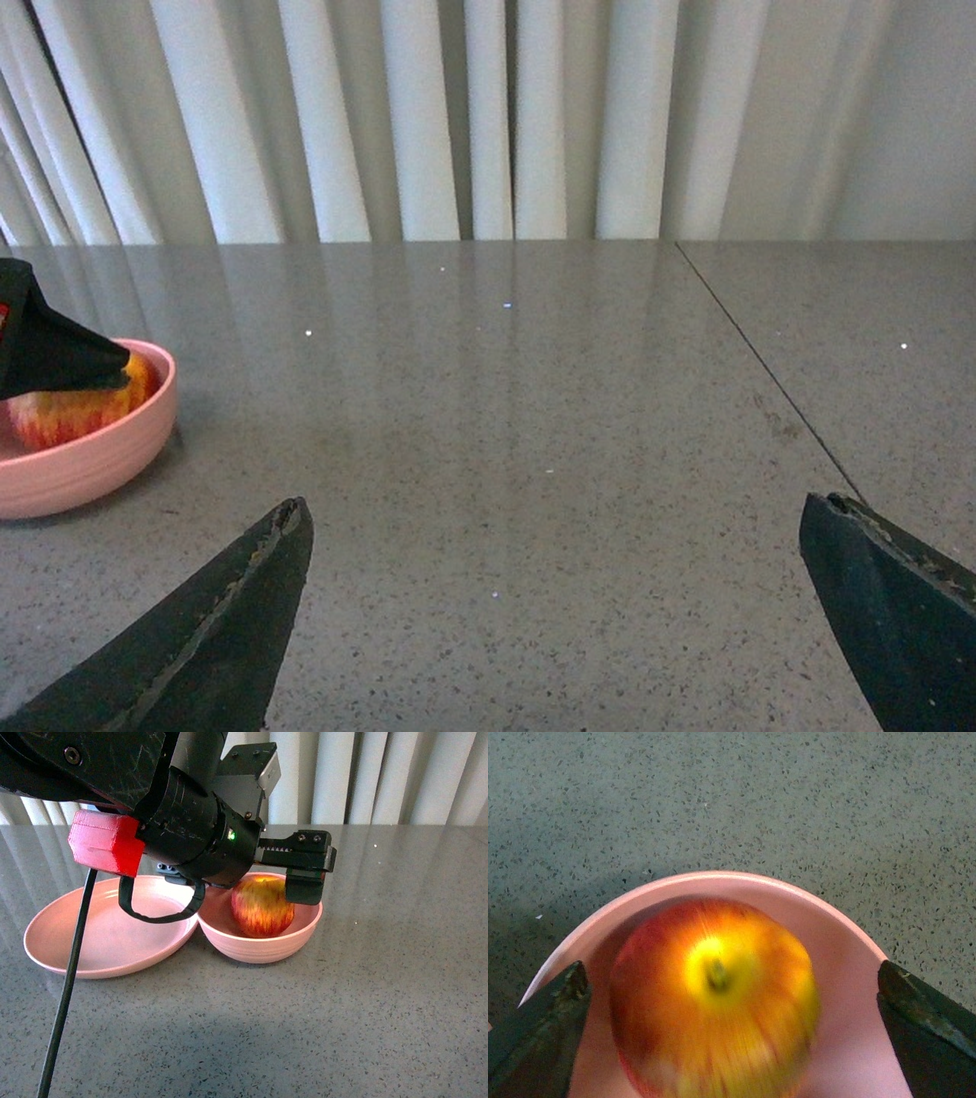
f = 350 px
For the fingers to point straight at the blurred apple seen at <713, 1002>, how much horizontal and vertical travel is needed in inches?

0.2 inches to the left / 0.2 inches down

